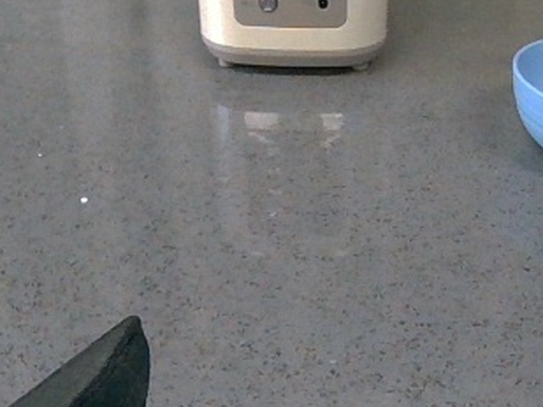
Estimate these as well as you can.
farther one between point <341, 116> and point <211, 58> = point <211, 58>
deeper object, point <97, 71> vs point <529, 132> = point <97, 71>
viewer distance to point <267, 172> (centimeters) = 44
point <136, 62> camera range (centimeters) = 61
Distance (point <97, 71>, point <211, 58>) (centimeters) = 9
